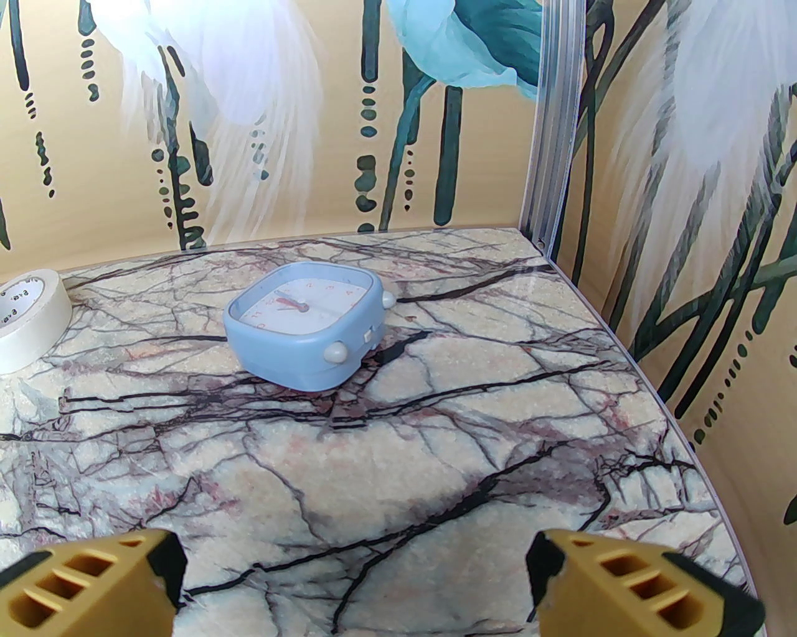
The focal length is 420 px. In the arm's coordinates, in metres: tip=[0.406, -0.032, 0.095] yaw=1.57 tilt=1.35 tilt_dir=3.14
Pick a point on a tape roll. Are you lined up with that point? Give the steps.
Tape roll: at (34, 337)
Spot straight below the gripper: (365, 603)
Error right in the picture ≈ -0.272 m
Error up in the picture ≈ 0.159 m
Picture right, in the arm's axes = (cos(yaw), sin(yaw)) = (cos(1.57), sin(1.57)) = (0.001, 1.000)
Picture up, in the arm's axes = (-sin(yaw), cos(yaw)) = (-1.000, 0.001)
Move = error right × picture right + error up × picture up = -0.272 × (0.001, 1.000) + 0.159 × (-1.000, 0.001) = (-0.159, -0.272) m
Goal = tip + move = (0.406, -0.032) + (-0.159, -0.272) = (0.247, -0.304) m
Length of the move = √((-0.159)² + (-0.272)²) = 0.315 m
Lined up (within 0.02 m)? 0.315 ≥ 0.02, so no
